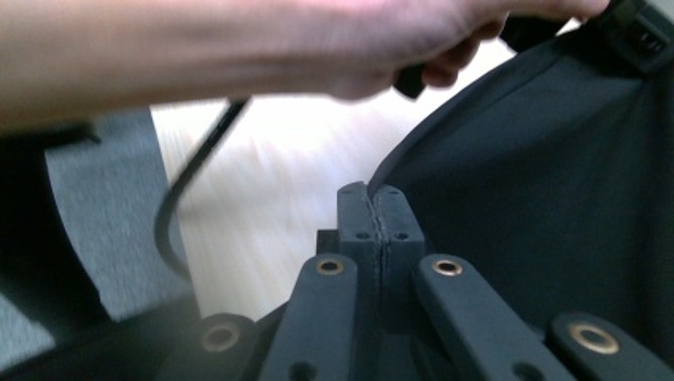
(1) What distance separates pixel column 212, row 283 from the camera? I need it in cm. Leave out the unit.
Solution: 22.3
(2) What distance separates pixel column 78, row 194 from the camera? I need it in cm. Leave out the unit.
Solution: 129.2
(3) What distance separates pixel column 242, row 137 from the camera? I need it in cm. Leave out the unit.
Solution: 31.8
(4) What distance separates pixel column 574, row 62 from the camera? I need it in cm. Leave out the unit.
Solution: 18.5
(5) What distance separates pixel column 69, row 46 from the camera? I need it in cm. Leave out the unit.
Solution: 14.1
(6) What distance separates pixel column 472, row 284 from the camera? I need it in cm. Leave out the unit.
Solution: 6.5
